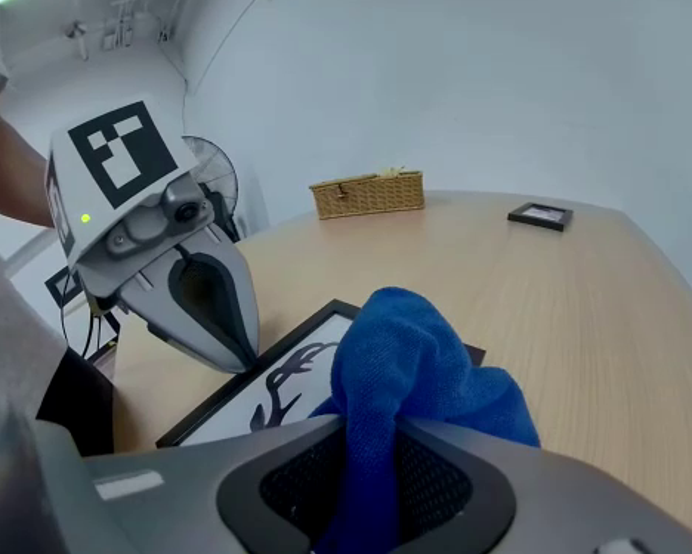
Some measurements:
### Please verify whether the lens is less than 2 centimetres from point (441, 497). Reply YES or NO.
NO

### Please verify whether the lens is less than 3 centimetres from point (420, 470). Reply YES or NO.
NO

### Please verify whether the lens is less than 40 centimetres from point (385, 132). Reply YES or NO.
NO

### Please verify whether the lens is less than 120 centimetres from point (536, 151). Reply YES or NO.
YES

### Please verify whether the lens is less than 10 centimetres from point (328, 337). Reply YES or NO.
NO

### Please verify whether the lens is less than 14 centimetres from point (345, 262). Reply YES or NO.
NO

